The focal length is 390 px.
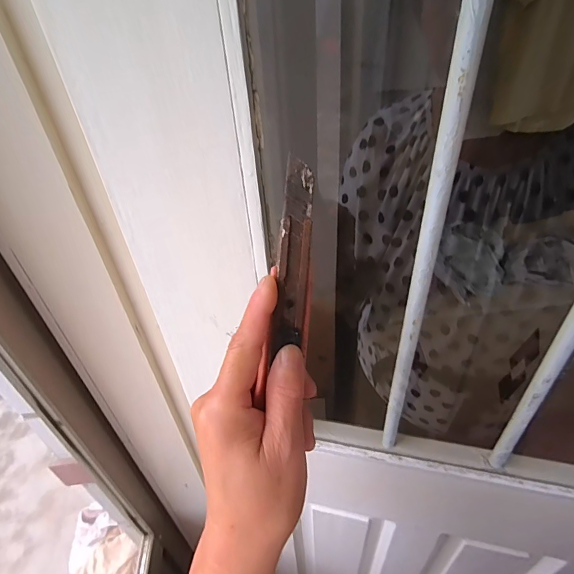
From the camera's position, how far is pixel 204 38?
0.653 ft

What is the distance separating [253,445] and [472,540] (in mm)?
481

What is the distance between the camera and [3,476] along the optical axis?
1616 millimetres

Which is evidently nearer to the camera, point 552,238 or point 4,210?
point 4,210

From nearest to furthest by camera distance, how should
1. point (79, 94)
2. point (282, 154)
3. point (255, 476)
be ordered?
1. point (255, 476)
2. point (79, 94)
3. point (282, 154)

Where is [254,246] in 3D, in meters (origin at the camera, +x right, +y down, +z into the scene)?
(-0.023, -0.029, 0.276)

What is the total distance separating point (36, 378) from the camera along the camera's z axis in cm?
39.0

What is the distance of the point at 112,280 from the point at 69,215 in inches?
2.78

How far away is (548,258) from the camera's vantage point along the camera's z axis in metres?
0.481

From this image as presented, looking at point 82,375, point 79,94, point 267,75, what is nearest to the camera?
point 79,94

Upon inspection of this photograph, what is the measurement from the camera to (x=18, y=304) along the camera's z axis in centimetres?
37.8

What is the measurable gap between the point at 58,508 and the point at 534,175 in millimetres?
1779

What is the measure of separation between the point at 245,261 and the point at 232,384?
4.18 inches

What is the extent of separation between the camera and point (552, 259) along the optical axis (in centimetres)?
47.9

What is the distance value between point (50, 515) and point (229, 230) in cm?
166.7

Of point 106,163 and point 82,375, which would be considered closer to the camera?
point 106,163

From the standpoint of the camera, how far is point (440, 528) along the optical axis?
0.507 meters

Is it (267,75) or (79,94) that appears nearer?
(79,94)

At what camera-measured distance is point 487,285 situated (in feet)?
1.698

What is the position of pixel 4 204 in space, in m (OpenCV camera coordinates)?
(-0.233, -0.068, 0.321)

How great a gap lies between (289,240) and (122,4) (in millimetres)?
149

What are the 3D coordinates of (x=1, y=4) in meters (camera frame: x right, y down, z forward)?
(-0.179, -0.177, 0.243)

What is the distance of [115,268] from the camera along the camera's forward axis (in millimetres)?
371
